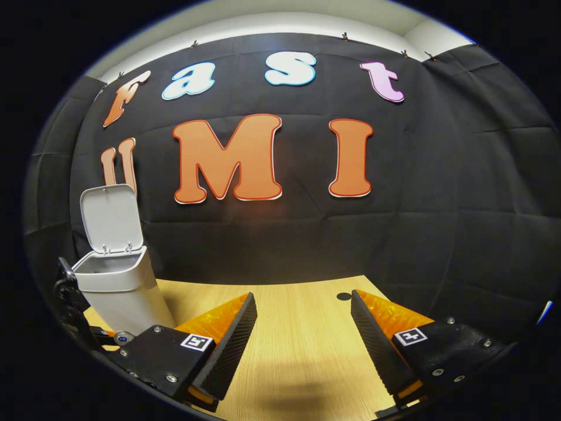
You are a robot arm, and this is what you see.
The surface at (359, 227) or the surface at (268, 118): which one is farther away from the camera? The surface at (359, 227)
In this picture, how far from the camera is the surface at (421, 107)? 54.5 cm
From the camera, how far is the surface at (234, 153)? 54.7 cm
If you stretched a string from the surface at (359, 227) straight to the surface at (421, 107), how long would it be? 70.9 cm
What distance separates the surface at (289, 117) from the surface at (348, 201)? 38.1 cm
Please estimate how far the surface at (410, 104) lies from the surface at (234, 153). 78.3 cm
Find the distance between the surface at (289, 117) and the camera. 54.5 cm
